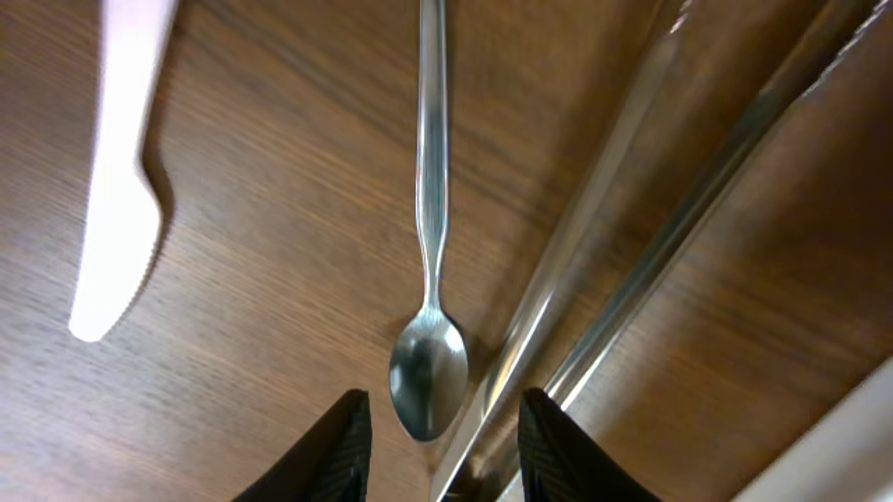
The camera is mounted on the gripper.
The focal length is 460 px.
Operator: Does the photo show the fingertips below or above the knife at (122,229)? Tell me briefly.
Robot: In the photo, the fingertips are below the knife at (122,229).
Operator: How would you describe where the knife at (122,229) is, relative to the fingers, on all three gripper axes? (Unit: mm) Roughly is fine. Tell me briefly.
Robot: It needs 108 mm left, 13 mm up and 67 mm forward.
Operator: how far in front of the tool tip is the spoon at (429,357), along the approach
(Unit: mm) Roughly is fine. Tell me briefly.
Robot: Estimated 51 mm.
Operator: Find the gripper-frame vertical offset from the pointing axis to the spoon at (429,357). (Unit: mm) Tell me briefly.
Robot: You'd move 27 mm down.
